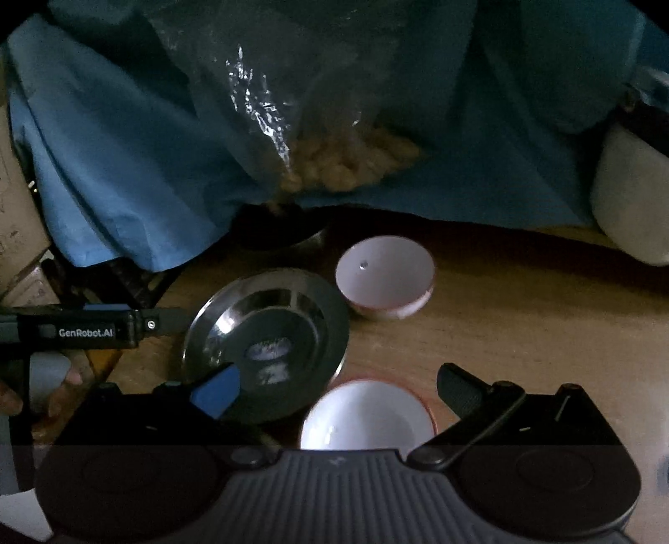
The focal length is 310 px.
### please estimate depth for the spot at (249, 374)
Give it in centimeters.
25.8

### At what distance from the camera does the spot at (379, 429) appear (centimeters)?
19.2

### What distance is the spot at (346, 283) from the camera at (centimeters)?
27.4

### how far away is the spot at (190, 62) from the camera in this shot
Give it in centimeters.
19.4

### Depth estimate for the spot at (356, 291), please. Give it in centimeters.
27.3

### Give me the depth of the spot at (345, 147). Give it in centimeters.
25.5

### How far back from the lens is the spot at (374, 404) (centimeters)?
19.9

